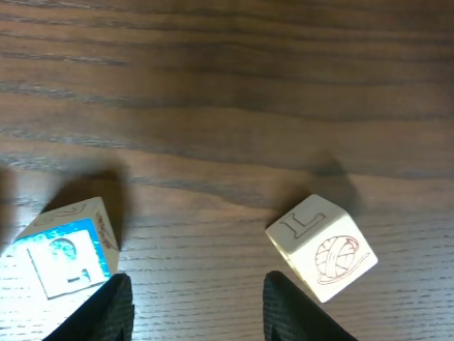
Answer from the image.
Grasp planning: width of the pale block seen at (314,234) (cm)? 3.1 cm.
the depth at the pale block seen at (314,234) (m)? 0.137 m.
